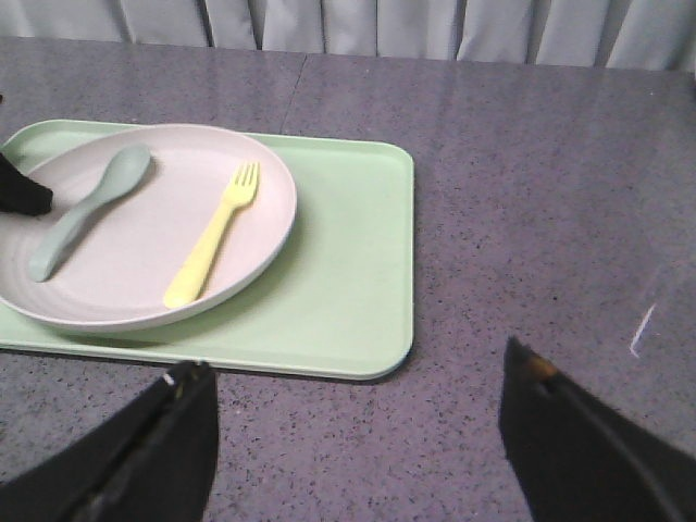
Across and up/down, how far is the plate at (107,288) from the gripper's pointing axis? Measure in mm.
Shift 171 millimeters left and 88 millimeters down.
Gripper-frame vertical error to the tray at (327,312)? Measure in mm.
You'd move 98 millimeters down.
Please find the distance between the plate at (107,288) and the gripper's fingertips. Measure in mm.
Around 312 millimeters, I'd say.
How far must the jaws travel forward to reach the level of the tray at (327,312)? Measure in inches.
That'd be 9.0 inches.
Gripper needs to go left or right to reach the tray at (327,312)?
Left.
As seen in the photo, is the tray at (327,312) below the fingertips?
No.
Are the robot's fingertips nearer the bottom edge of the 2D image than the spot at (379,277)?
Yes.
